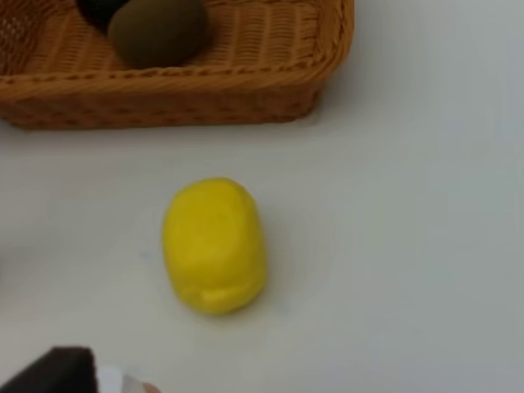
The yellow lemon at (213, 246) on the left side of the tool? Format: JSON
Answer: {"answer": true}
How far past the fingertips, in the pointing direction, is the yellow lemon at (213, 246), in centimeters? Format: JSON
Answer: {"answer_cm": 26.7}
